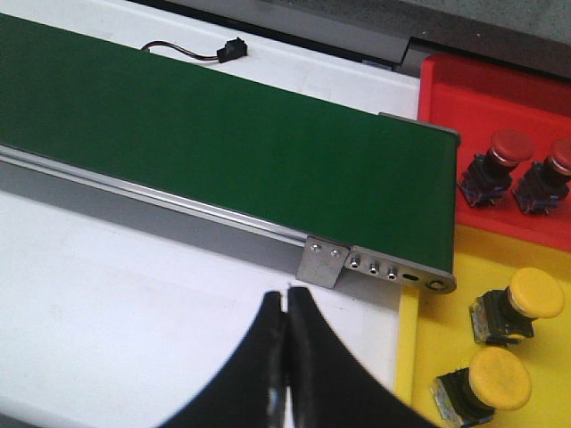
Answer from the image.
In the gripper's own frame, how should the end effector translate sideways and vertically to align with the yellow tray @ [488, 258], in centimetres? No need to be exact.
right: 19 centimetres and down: 12 centimetres

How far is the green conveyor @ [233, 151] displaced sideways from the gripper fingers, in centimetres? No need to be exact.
left: 4 centimetres

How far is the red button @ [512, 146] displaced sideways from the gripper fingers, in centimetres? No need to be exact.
right: 20 centimetres

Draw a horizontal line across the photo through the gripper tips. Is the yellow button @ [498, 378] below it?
yes

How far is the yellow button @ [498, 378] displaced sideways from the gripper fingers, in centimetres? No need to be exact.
right: 13 centimetres

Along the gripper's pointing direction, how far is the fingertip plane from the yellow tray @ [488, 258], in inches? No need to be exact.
10 inches

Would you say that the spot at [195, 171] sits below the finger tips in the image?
no

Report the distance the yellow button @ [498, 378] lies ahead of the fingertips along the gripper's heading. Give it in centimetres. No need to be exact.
12 centimetres

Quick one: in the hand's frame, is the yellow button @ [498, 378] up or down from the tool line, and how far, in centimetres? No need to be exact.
down: 13 centimetres

